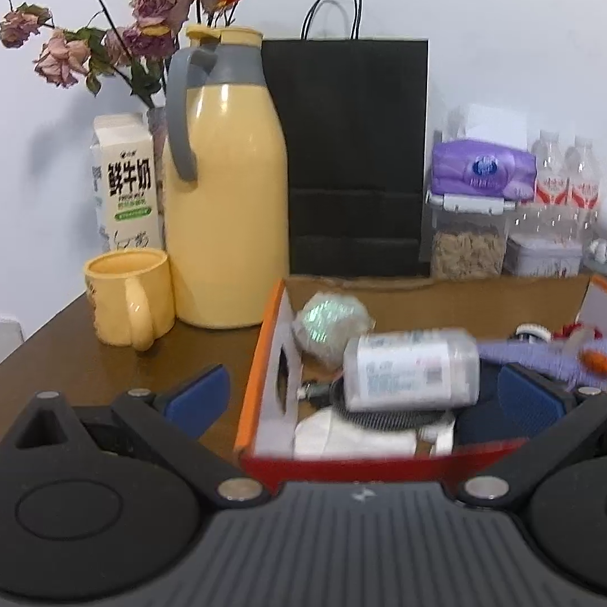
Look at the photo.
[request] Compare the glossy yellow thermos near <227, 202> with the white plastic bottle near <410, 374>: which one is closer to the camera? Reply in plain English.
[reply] The nearer to the camera, of the glossy yellow thermos near <227, 202> and the white plastic bottle near <410, 374>, is the white plastic bottle.
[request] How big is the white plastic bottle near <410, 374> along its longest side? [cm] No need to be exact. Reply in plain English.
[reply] Measured end to end, the white plastic bottle near <410, 374> is approximately 8 cm.
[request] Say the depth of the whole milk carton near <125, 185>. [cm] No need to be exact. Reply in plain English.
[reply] The range from the camera to the whole milk carton near <125, 185> is 45 cm.
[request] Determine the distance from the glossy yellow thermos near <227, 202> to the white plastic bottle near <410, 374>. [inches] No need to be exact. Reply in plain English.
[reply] distance from the glossy yellow thermos near <227, 202> to the white plastic bottle near <410, 374> is roughly 10 in
